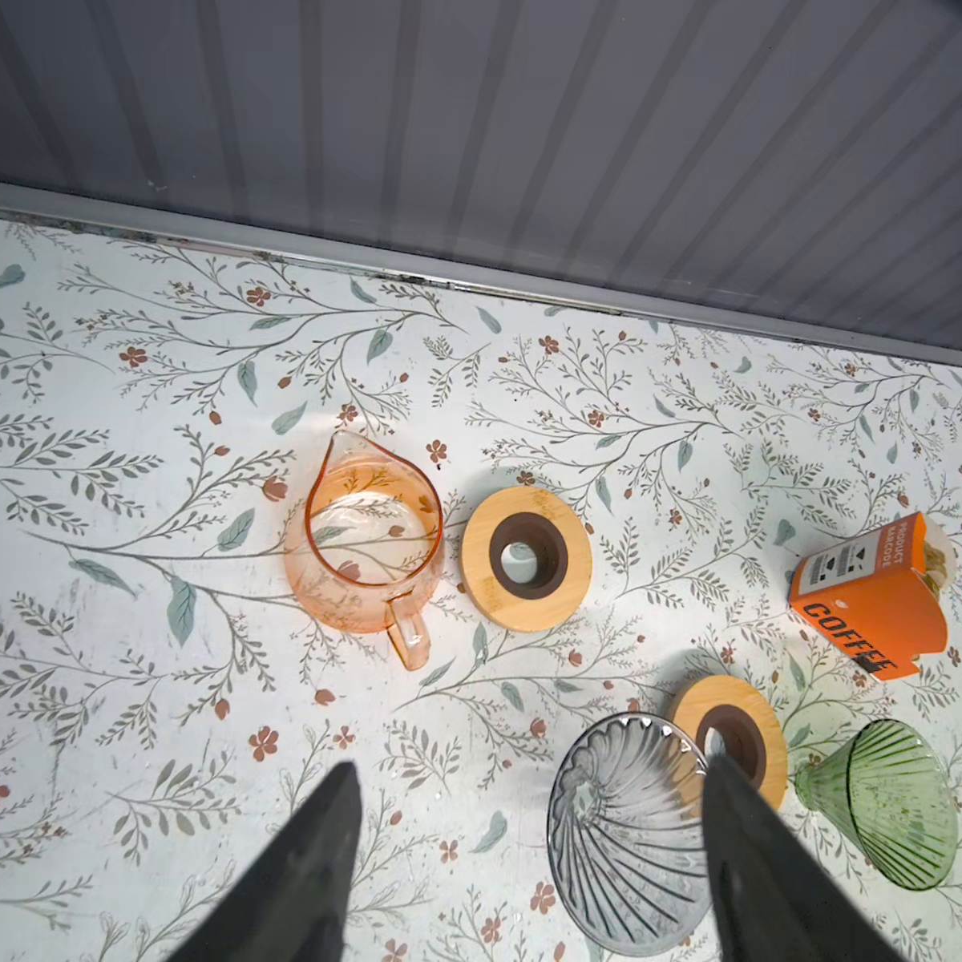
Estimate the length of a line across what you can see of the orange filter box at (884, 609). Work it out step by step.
Physical size ~ 12.1 cm
Endpoints: (856, 537), (910, 674)
Apparent size = sqrt((910 - 856)**2 + (674 - 537)**2) = 147 px
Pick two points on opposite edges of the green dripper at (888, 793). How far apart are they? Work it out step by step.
Physical size ~ 10.2 cm
Endpoints: (839, 749), (955, 852)
Apparent size = sqrt((955 - 839)**2 + (852 - 749)**2) = 155 px
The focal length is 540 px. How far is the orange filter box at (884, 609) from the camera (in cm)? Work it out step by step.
Depth = focal length * physical size / apparent size = 540 * 12.1 / 147 = 44.4 cm
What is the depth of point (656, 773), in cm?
33.7
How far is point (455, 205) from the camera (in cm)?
45.7
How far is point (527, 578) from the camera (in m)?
0.41
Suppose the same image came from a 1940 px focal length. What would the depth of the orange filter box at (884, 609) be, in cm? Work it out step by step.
Depth = focal length * physical size / apparent size = 1940 * 12.1 / 147 = 159.7 cm
